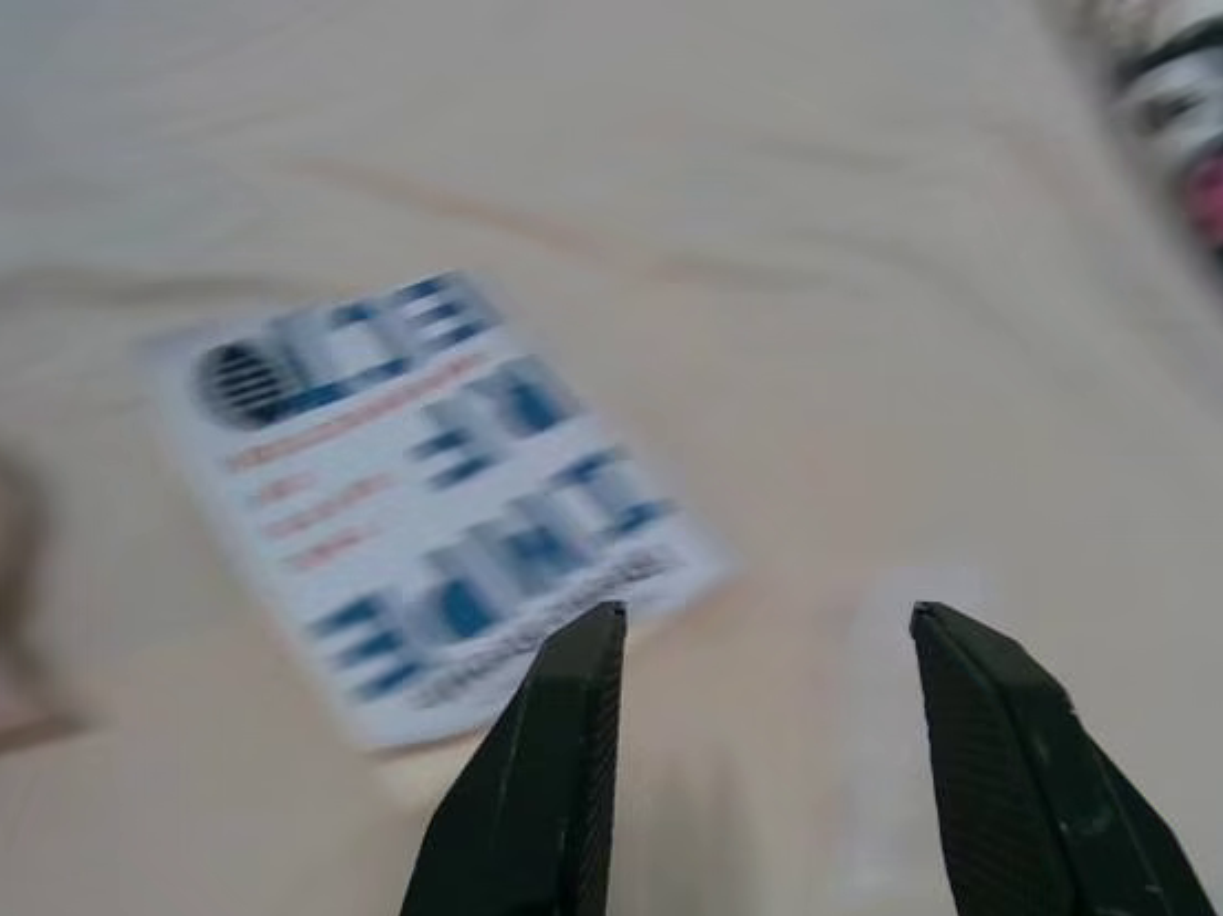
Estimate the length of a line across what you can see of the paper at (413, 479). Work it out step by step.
True size ≈ 14.1 cm
Edge pixels: (247, 577), (566, 390)
Size in the image = √((566 − 247)² + (577 − 390)²) = 370 px
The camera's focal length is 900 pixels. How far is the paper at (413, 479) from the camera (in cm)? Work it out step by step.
Distance from the camera = focal length × true size ÷ size in the image = 900 × 14.1 ÷ 370 = 34.3 cm
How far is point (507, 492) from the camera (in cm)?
34.7
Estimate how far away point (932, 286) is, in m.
0.402
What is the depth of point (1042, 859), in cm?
7.2
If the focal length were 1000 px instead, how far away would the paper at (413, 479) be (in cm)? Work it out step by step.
Distance from the camera = focal length × true size ÷ size in the image = 1000 × 14.1 ÷ 370 = 38.1 cm
